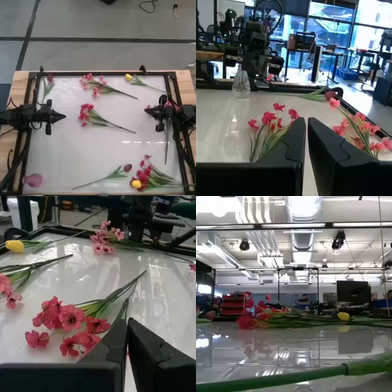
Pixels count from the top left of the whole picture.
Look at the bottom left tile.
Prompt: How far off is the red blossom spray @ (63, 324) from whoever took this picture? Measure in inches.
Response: Depth: 9.7 in.

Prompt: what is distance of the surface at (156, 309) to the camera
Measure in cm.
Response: 35.5 cm or so.

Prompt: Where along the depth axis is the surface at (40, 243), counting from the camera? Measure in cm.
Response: I'd say 57.4 cm.

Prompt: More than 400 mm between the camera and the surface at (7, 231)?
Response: yes

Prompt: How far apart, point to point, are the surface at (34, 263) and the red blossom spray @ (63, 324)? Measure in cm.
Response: ~25.6 cm

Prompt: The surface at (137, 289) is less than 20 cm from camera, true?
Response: no

